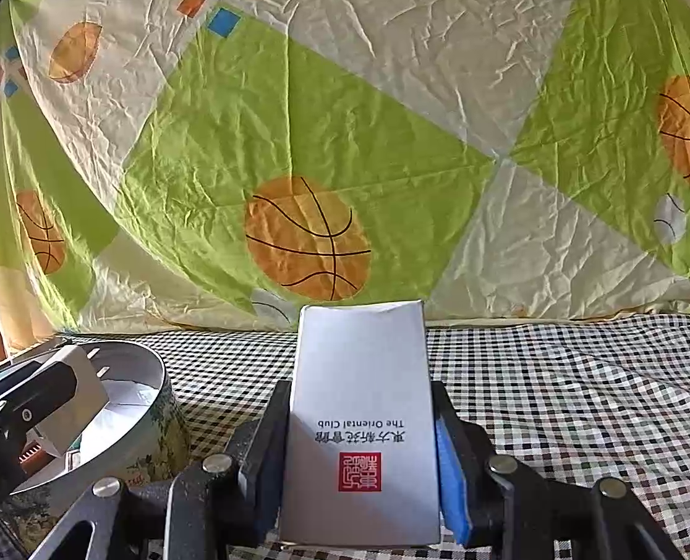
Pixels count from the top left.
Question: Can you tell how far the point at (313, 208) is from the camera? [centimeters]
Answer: Maybe 44.5 cm.

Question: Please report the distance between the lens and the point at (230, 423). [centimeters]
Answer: 31.3 cm.

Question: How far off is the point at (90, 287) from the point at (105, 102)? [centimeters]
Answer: About 30.4 cm, straight-line.

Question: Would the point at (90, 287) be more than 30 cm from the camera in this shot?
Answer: yes

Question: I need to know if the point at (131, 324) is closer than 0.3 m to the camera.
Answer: no

